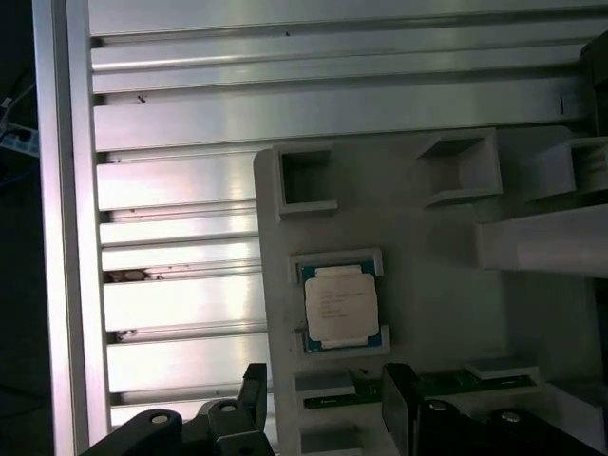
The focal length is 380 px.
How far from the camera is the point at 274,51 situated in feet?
0.839

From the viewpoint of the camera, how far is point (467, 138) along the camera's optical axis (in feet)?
0.696

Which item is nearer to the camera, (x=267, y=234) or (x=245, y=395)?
(x=245, y=395)

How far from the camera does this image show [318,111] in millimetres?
254

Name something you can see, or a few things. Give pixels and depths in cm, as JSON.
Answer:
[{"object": "block", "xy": [342, 308], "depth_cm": 22.8}, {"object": "table", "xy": [181, 181], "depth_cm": 25.0}]

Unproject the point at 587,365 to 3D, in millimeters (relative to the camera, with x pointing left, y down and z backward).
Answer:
(-188, 87, -245)

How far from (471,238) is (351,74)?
136 millimetres

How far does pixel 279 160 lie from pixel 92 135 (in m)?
0.138

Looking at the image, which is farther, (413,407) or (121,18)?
(121,18)

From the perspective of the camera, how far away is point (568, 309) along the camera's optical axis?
0.808 feet

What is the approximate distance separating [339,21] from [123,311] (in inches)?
9.62

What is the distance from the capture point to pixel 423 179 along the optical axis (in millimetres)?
246

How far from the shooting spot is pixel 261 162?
245mm

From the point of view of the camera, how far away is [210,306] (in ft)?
0.810

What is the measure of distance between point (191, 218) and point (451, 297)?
0.179 metres

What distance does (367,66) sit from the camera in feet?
0.841

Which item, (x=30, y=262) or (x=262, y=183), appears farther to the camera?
(x=30, y=262)

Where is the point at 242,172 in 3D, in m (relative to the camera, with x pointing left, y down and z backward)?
(0.040, -0.041, -0.251)
